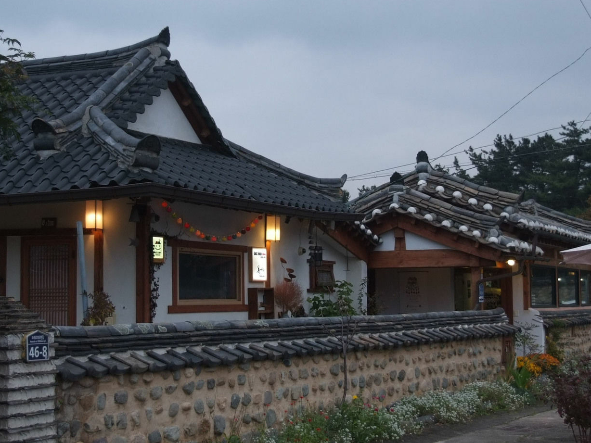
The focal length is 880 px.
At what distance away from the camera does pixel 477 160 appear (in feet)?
188

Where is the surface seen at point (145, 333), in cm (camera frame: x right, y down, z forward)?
(-151, 113, 875)

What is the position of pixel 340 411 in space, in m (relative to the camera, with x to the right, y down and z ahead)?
(0.60, 2.51, 11.55)

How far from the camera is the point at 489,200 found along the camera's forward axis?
69.1ft

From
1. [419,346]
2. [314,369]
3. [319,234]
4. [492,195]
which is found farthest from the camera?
[492,195]

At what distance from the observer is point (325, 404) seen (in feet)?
38.1

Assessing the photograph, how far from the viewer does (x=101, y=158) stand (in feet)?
37.6

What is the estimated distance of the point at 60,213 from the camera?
477 inches

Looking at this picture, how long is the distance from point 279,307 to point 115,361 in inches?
270

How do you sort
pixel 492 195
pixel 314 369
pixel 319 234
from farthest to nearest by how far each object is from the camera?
pixel 492 195 → pixel 319 234 → pixel 314 369

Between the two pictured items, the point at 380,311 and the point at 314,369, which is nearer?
the point at 314,369

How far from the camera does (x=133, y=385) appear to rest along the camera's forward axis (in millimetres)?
8313

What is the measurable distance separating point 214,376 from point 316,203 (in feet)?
18.8

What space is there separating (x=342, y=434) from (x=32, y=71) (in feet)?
29.6

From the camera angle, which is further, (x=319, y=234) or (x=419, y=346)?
(x=319, y=234)

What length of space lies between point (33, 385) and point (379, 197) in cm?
1398

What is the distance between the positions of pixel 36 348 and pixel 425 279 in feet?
52.3

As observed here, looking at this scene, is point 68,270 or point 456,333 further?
point 456,333

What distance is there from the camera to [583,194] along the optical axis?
52.2 meters

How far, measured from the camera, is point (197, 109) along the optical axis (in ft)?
49.8

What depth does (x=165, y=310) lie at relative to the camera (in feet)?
41.0

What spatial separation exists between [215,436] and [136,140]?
408cm

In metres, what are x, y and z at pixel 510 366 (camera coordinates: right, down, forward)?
(4.28, 2.89, 17.68)
